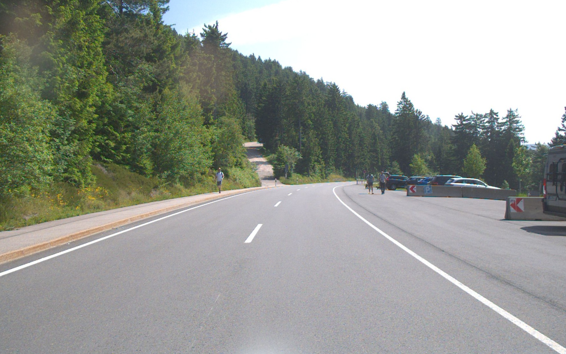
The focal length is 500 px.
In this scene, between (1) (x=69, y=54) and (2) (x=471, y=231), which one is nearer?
(2) (x=471, y=231)

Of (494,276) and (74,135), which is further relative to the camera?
(74,135)

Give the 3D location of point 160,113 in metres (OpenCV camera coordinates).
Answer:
(-9.26, -4.61, 38.12)

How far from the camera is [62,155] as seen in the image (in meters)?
20.9

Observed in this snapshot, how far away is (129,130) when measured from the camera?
30.6 meters

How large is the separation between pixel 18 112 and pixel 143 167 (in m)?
16.6

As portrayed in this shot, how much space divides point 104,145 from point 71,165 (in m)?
7.10

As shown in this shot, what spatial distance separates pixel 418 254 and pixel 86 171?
17348mm

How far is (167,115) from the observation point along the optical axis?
1306 inches

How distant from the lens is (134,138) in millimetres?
30536

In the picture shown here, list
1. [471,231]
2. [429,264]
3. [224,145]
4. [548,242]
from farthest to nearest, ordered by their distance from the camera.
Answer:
[224,145]
[471,231]
[548,242]
[429,264]

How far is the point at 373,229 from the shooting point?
14223 mm

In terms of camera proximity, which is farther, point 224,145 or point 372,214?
point 224,145

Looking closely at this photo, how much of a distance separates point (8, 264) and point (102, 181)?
650 inches

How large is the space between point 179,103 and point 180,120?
550 centimetres

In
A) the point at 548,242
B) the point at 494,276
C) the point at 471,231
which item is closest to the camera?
the point at 494,276

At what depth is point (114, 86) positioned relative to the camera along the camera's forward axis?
34.0 metres

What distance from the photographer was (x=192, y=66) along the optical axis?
52502mm

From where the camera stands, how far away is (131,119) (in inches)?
1236

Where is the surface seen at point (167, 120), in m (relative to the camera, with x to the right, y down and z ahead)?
(-7.63, -3.52, 33.19)

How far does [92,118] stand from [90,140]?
486cm

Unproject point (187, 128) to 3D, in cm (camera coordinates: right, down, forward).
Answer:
(-677, -324, 3551)

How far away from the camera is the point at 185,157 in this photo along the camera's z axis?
3320 cm
